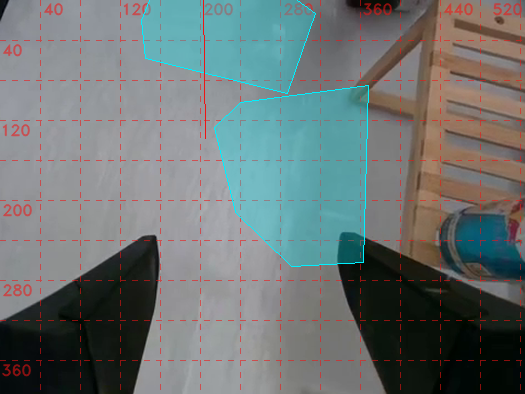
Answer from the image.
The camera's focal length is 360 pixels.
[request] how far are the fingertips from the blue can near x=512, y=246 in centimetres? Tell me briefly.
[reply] Approximately 17.8cm.
